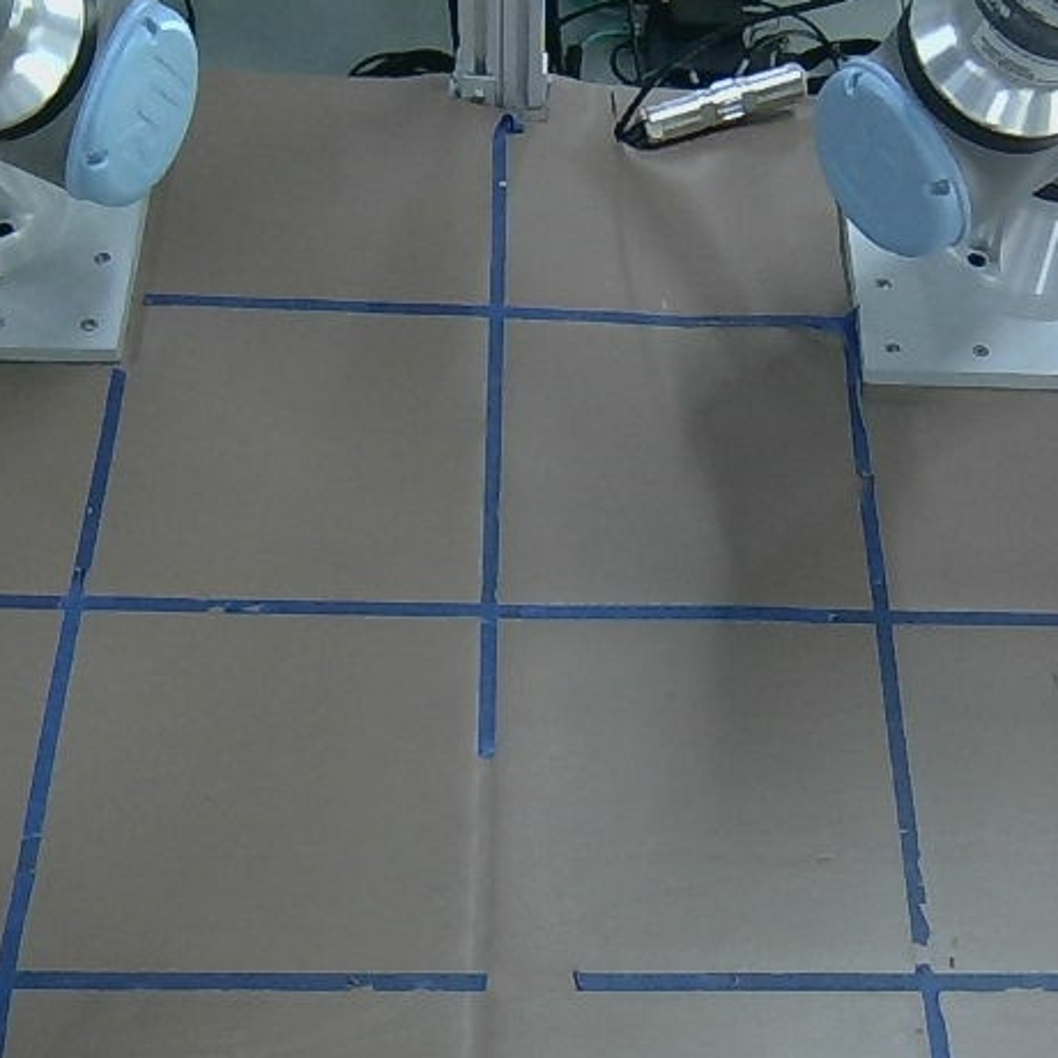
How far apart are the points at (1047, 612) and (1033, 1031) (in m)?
0.274
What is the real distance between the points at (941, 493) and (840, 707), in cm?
18.2
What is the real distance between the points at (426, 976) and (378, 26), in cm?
184.2
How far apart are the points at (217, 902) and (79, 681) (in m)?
0.170
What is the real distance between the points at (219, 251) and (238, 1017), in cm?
56.0
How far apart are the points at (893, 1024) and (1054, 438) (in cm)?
43.0
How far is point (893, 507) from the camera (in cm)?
102.8
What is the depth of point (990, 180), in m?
0.899
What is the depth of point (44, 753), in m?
0.909
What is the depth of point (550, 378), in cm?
106.5
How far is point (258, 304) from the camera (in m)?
1.089
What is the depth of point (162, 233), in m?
1.112
